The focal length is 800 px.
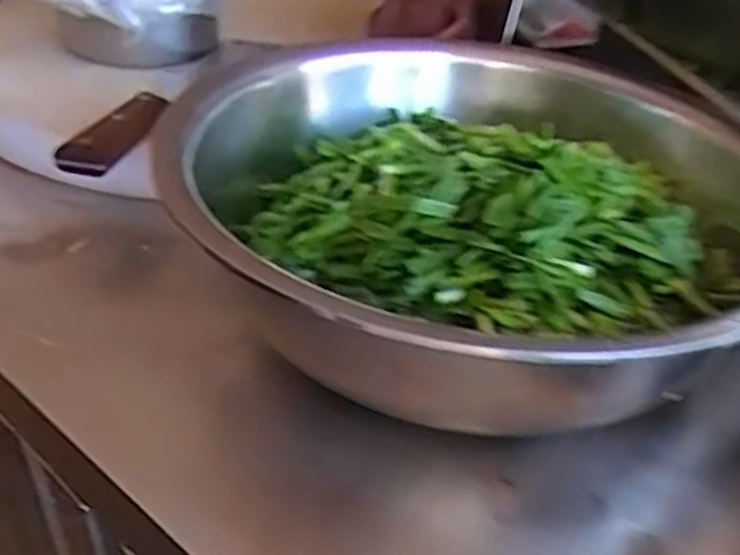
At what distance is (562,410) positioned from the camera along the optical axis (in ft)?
1.315

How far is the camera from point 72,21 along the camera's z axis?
2.322 ft

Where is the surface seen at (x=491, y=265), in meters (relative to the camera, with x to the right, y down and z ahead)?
(0.061, -0.006, 0.398)

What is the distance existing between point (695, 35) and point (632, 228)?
0.913 feet

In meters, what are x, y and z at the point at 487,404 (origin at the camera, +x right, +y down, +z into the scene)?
(0.058, 0.063, 0.392)

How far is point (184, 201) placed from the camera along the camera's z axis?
0.387 meters

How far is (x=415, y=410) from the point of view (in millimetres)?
393

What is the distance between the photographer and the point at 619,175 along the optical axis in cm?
47.9

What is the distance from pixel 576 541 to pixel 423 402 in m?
0.099

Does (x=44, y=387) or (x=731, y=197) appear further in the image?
(x=731, y=197)

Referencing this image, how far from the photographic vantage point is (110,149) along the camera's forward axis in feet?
1.774

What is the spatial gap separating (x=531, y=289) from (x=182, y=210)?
16.8cm

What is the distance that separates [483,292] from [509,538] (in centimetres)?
12.1

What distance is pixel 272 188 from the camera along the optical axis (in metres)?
0.534

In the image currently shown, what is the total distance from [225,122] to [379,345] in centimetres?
19.1

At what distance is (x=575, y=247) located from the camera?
0.408 metres

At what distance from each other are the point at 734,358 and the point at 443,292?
162 mm

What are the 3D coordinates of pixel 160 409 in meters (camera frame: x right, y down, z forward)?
(-0.108, 0.069, 0.432)

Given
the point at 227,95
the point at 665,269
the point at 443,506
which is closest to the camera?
the point at 443,506

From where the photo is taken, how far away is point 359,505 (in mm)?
391

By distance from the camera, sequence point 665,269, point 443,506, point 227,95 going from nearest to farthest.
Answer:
point 443,506 < point 665,269 < point 227,95

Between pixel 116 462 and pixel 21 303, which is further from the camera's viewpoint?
pixel 21 303

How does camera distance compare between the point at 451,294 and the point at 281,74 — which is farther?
the point at 281,74
